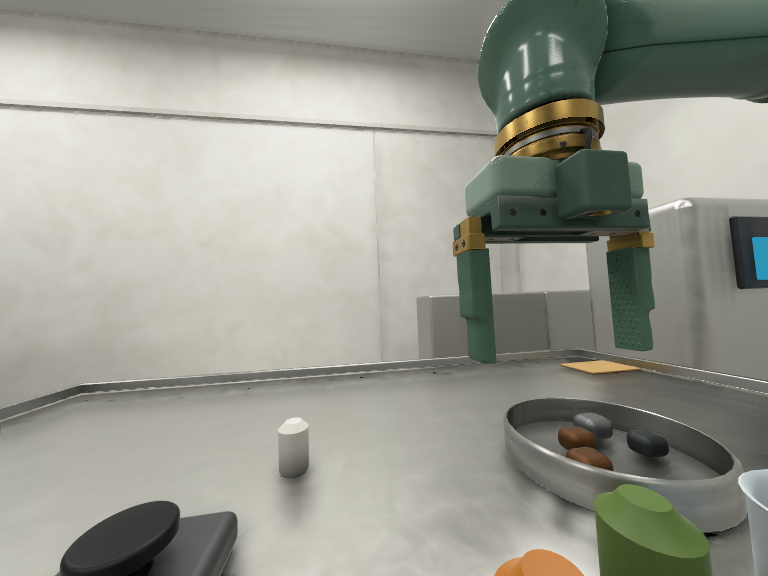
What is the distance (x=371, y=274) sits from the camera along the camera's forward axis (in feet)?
10.220

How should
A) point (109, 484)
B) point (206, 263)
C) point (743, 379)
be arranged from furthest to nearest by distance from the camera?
1. point (206, 263)
2. point (743, 379)
3. point (109, 484)

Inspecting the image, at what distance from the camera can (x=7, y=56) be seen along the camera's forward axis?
2.708 metres

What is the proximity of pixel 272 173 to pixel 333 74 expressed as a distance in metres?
1.423

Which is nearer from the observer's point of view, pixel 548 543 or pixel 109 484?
pixel 548 543

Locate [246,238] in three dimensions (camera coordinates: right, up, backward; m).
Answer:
(-1.491, 0.537, -2.935)

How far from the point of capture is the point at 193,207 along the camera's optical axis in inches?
113.18

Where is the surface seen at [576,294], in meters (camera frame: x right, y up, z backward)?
(1.462, -0.049, -2.054)

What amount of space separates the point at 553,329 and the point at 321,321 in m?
2.186

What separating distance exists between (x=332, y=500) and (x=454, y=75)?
14.484 feet

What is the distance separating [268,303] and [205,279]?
68.4 centimetres

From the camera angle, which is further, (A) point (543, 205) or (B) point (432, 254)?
(B) point (432, 254)

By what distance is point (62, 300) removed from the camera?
263.7 centimetres

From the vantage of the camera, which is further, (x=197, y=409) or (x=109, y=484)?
(x=197, y=409)

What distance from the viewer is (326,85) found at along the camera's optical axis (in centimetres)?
318.8

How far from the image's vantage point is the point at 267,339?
2897mm

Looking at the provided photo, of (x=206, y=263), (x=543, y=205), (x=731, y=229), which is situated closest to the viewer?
(x=543, y=205)

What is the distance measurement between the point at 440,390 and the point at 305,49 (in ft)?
13.361

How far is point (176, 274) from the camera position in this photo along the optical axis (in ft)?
9.205

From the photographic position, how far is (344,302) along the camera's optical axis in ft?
9.996

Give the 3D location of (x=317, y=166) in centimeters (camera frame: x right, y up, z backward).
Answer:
(-76.3, 139.5, -310.6)

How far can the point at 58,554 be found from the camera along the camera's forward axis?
0.914ft

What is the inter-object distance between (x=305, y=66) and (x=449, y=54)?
5.909ft
